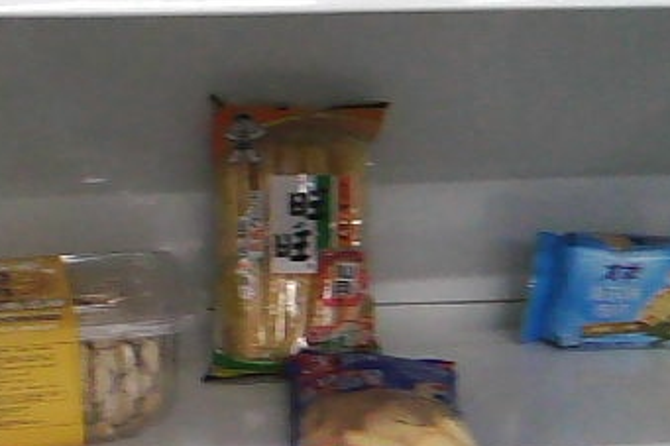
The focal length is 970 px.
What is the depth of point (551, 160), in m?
0.783
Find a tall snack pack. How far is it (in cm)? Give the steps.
Location: (291, 166)
Endpoints: (295, 349), (298, 108)
Size in the image = sqrt((298 - 295)^2 + (349 - 108)^2) = 241 px
True size ≈ 17.8 cm
Distance = focal length * true size / size in the image = 970 * 17.8 / 241 = 71.6 cm
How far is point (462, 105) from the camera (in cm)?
75.9
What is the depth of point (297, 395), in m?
0.648
